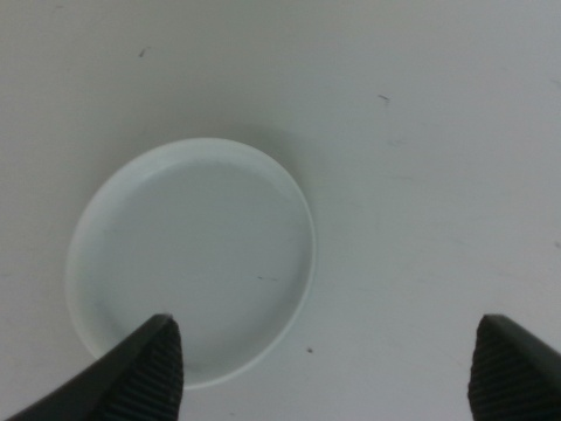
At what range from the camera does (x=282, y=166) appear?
16.85 inches

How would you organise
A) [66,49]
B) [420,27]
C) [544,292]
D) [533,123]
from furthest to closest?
[66,49]
[420,27]
[533,123]
[544,292]

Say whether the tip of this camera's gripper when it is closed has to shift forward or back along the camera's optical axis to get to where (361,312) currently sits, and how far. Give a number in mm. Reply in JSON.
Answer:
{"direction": "forward", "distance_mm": 261}

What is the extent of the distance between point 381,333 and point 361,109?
0.589ft

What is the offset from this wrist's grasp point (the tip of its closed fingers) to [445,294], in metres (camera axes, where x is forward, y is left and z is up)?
(0.253, -0.106, -0.028)

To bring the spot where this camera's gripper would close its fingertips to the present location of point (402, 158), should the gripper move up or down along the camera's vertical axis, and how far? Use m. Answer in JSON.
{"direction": "up", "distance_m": 0.072}

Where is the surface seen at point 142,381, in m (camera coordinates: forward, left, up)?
(0.094, 0.024, -0.030)

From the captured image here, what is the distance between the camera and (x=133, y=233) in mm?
434

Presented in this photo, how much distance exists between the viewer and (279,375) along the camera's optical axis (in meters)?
0.377

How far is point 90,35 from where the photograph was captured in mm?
503

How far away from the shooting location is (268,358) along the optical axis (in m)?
0.383

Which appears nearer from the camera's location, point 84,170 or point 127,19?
point 84,170

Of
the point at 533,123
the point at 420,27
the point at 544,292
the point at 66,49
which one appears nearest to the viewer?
the point at 544,292

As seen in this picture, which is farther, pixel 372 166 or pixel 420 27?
pixel 420 27

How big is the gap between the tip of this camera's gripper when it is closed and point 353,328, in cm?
26.7

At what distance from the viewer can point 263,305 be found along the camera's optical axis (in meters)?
0.395

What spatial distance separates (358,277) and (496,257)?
0.099 meters

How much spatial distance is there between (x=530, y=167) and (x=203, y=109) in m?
0.269

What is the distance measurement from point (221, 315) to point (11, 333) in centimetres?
17.1

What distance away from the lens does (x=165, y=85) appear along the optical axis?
1.568 feet

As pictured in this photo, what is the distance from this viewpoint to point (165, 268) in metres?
0.419

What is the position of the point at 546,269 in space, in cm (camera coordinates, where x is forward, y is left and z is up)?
(36.4, -18.5, -4.1)

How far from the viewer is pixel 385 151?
1.359 ft

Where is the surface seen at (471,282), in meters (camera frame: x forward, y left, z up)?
(0.371, -0.135, -0.051)

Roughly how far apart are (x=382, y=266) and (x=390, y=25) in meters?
0.212

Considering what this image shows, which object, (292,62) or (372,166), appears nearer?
(372,166)

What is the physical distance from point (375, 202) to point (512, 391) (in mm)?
310
